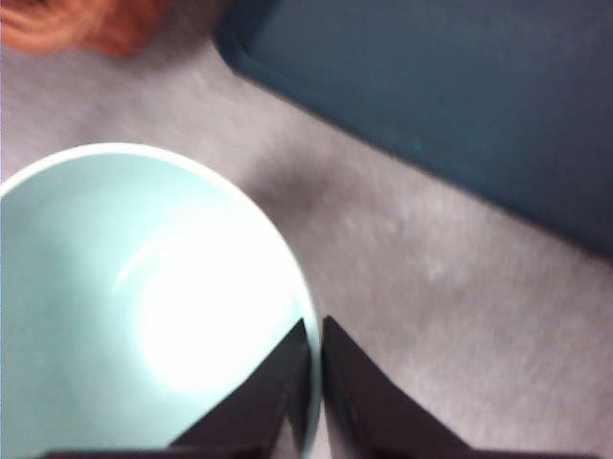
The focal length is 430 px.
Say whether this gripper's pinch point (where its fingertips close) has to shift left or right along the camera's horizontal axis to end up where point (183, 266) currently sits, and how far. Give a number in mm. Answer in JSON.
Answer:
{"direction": "left", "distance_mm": 51}

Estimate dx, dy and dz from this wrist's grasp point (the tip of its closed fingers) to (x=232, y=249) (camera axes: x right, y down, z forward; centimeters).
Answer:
(-3.1, -2.2, 3.5)

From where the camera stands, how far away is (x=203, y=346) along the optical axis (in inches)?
6.48

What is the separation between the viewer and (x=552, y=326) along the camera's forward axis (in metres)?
0.185

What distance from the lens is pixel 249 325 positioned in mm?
159

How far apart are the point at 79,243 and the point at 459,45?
0.623 feet

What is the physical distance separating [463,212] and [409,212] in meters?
0.024

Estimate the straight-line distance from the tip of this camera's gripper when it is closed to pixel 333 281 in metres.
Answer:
0.081

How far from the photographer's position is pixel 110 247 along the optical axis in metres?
0.158

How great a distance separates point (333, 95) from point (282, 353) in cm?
15.4

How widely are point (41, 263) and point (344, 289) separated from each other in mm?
121

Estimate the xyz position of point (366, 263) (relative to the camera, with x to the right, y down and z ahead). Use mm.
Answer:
(25, 17, 203)

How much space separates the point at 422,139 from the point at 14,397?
7.50 inches

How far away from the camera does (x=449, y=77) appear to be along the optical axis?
0.210m

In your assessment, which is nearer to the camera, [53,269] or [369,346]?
[53,269]

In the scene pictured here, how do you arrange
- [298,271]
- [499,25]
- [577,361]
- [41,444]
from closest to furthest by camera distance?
[298,271] → [41,444] → [577,361] → [499,25]

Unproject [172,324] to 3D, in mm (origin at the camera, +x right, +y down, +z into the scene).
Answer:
(-54, 37, 167)

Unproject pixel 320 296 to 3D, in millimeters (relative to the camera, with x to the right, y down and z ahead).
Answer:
(3, 33, 204)

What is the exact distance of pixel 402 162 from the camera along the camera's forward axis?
209 mm

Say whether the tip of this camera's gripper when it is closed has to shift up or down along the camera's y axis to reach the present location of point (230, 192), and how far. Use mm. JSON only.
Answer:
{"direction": "up", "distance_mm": 39}

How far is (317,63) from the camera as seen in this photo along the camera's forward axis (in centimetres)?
22.4

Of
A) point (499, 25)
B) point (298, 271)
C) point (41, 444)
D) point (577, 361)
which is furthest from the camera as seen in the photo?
point (499, 25)

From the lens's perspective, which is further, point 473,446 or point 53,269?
point 473,446

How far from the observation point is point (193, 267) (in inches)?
6.45

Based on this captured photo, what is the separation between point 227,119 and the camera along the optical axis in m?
0.229
